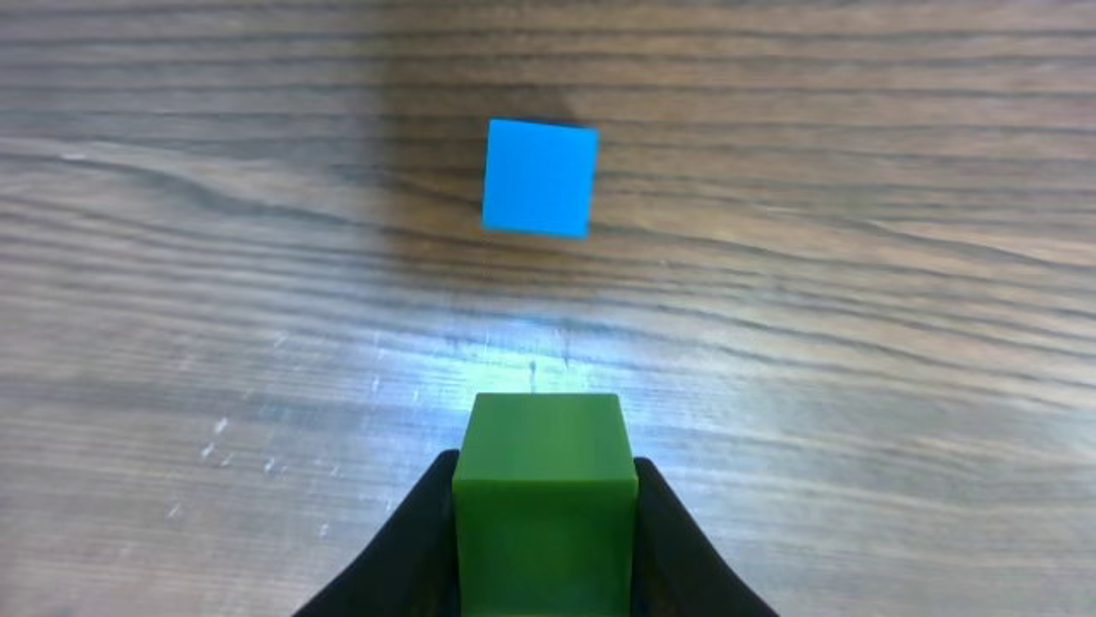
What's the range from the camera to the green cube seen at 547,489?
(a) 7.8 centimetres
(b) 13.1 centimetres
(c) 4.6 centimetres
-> (a)
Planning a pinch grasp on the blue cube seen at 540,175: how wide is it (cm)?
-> 2.7 centimetres
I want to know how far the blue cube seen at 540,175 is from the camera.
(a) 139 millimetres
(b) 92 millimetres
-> (a)
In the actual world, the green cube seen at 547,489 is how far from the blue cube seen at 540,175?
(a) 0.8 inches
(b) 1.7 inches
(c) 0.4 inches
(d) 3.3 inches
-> (d)
